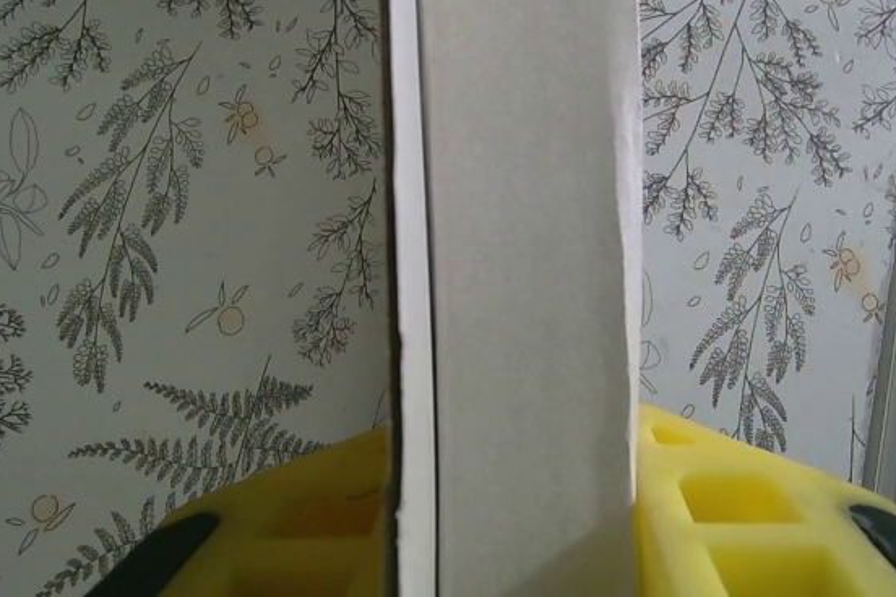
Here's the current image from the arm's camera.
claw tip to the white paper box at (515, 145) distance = 48 mm.
